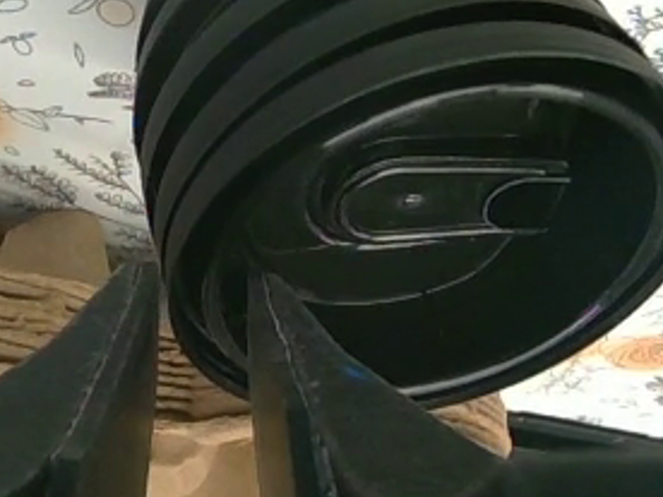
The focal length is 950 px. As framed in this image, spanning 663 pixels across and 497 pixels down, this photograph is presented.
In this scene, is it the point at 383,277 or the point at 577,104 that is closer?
the point at 577,104

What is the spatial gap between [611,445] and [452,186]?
31.0cm

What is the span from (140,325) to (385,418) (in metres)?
0.04

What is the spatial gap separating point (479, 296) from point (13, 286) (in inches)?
5.17

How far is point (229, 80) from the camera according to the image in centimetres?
13.7

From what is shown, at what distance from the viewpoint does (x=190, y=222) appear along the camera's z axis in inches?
5.39

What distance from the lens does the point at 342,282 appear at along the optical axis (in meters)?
0.17

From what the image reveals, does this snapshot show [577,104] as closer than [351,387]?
No

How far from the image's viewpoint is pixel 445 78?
0.411ft

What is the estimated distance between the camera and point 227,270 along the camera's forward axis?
0.15 m

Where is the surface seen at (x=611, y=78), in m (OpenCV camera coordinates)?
(0.038, -0.023, 0.132)

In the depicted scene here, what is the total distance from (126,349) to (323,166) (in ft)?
0.16

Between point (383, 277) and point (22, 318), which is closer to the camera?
point (383, 277)

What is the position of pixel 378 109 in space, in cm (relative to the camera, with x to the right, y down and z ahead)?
(0.6, -1.9, 12.6)

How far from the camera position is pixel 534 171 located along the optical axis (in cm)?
15.6

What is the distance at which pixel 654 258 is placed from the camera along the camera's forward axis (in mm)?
165

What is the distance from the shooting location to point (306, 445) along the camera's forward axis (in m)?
0.08
